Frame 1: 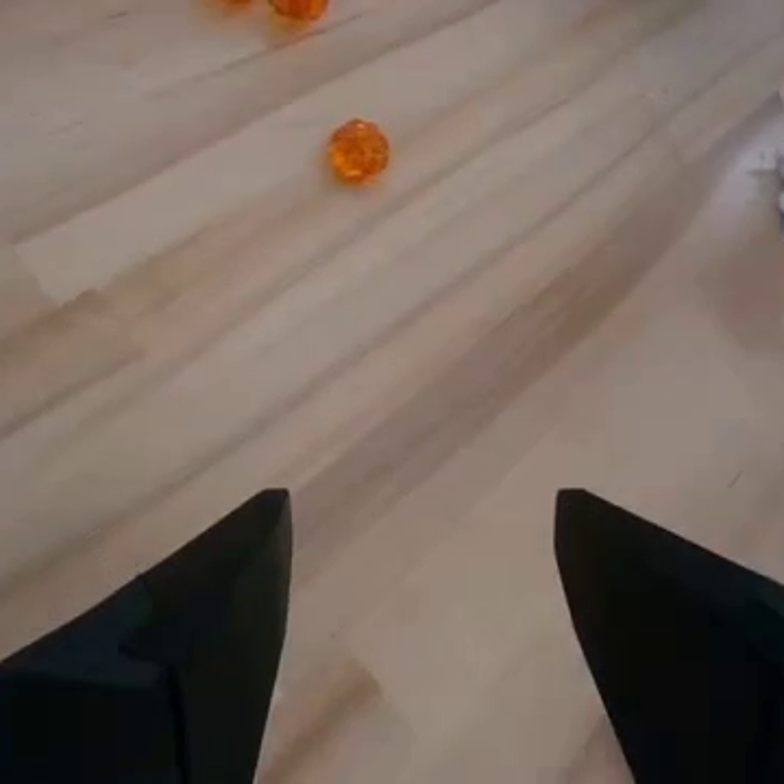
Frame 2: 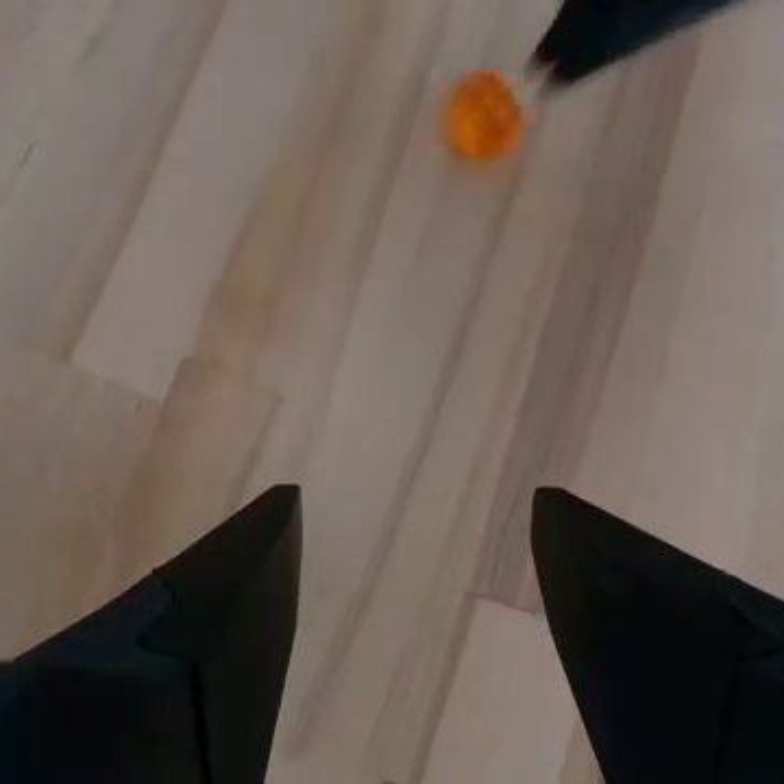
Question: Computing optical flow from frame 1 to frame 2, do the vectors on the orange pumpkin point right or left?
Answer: right

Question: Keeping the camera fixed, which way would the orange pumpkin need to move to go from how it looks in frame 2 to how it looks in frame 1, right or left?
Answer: left

